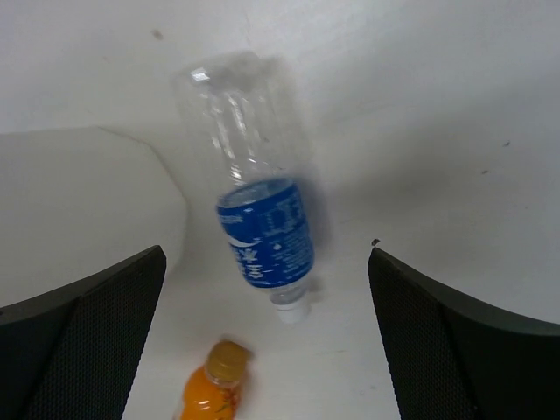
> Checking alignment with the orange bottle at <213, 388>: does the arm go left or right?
Left
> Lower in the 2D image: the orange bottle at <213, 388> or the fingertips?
The orange bottle at <213, 388>
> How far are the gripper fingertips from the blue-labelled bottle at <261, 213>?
8.7 cm
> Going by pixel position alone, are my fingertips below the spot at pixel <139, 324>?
No
